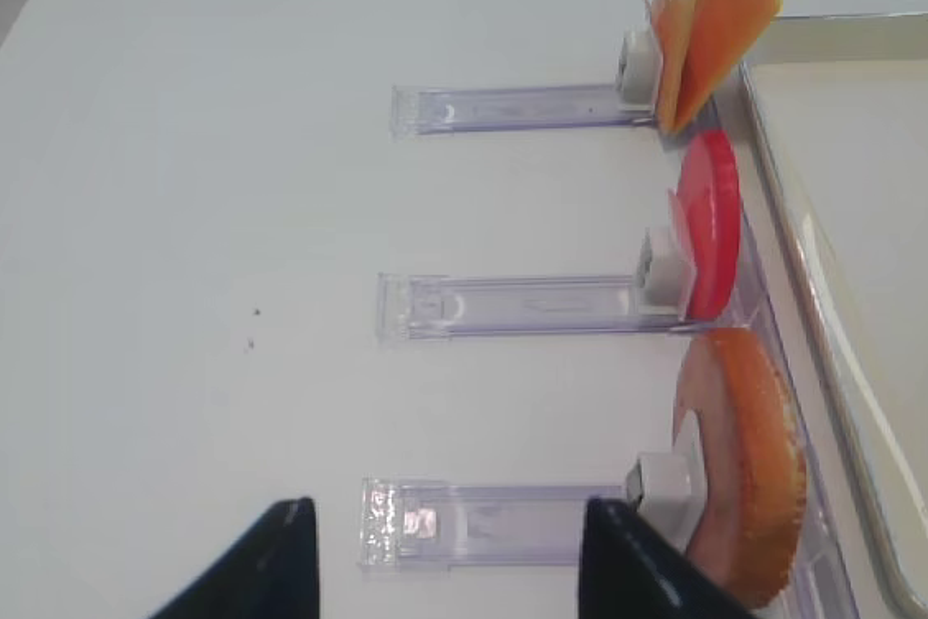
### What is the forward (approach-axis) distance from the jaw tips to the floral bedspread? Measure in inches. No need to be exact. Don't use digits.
not in frame

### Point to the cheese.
column 709, row 35

